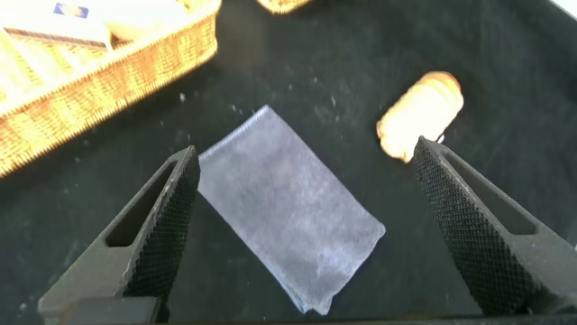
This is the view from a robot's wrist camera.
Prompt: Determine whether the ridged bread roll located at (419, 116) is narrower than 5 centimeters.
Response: No.

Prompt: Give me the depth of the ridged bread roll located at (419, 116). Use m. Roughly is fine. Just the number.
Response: 0.34

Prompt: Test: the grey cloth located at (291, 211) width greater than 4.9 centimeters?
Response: Yes.

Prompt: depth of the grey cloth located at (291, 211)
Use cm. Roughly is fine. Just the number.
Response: 28

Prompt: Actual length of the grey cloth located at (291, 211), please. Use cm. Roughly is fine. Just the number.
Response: 18

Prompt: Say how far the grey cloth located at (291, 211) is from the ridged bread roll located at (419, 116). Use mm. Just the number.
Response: 189

